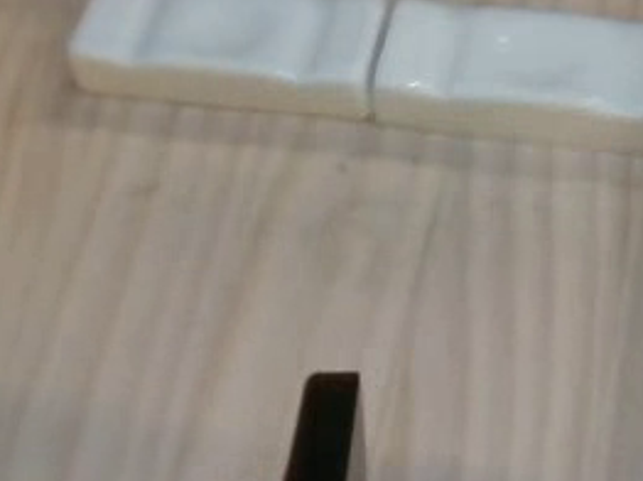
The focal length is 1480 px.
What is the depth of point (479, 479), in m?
0.439
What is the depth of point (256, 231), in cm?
48.9
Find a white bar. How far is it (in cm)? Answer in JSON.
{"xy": [575, 79], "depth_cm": 48.0}
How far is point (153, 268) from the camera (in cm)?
48.6
